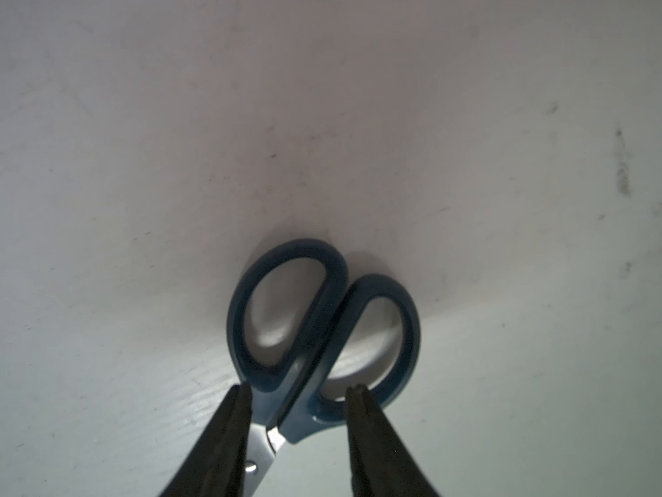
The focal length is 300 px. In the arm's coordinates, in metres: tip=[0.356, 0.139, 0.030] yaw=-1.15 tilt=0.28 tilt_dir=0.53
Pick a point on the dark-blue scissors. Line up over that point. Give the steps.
Dark-blue scissors: at (323, 311)
Going straight down, the gripper lands at: (295, 371)
Gap right in the image ≈ 0.010 m
Gap up in the image ≈ 0.022 m
Image right, in the arm's axes = (cos(yaw), sin(yaw)) = (cos(-1.15), sin(-1.15)) = (0.408, -0.913)
Image up, in the arm's axes = (-sin(yaw), cos(yaw)) = (0.913, 0.408)
Move = gap right * image right + gap up * image up = 0.010 * (0.408, -0.913) + 0.022 * (0.913, 0.408) = (0.024, 0.000) m
New position = tip + move = (0.356, 0.139) + (0.024, 0.000) = (0.380, 0.139) m
Distance to move = sqrt(0.024^2 + 0.000^2) = 0.024 m
Lined up before the move (within 0.02 m)? 0.024 >= 0.02, so no
